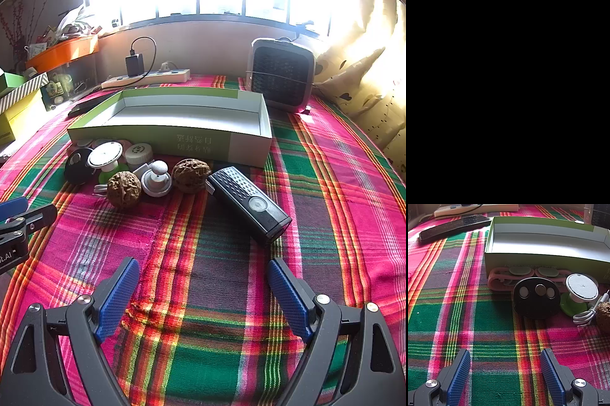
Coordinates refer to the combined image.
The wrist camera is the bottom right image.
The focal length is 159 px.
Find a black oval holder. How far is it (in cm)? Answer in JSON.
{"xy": [537, 298], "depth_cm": 14.1}
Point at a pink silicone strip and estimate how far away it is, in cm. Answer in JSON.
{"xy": [502, 277], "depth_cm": 16.1}
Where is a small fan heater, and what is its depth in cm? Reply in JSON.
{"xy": [607, 207], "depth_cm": 24.4}
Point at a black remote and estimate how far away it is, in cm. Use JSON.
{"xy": [453, 227], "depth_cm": 28.9}
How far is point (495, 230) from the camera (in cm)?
27.3
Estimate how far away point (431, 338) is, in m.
0.137
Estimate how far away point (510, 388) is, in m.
0.109
